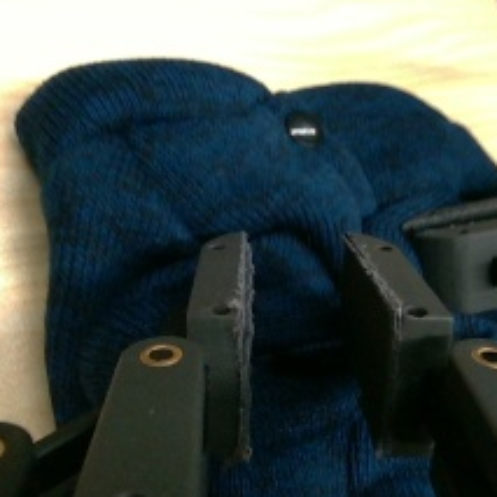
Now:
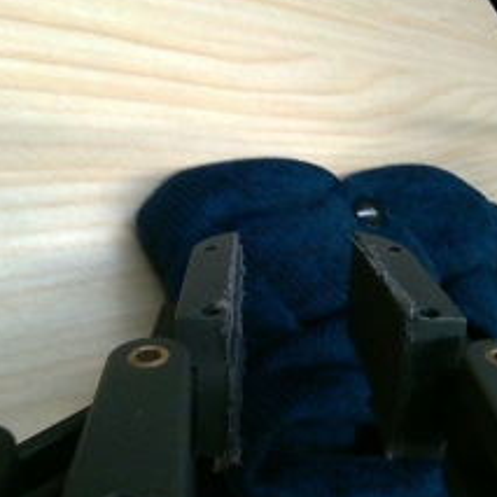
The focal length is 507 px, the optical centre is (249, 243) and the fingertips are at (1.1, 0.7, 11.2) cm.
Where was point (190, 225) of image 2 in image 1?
[69, 127]
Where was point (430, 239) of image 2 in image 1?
[371, 161]
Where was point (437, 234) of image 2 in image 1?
[380, 156]
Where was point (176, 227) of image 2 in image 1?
[52, 130]
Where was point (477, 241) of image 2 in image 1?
[427, 161]
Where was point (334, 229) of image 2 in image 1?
[255, 142]
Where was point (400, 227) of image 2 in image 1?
[338, 147]
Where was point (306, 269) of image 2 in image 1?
[212, 184]
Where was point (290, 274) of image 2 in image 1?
[191, 188]
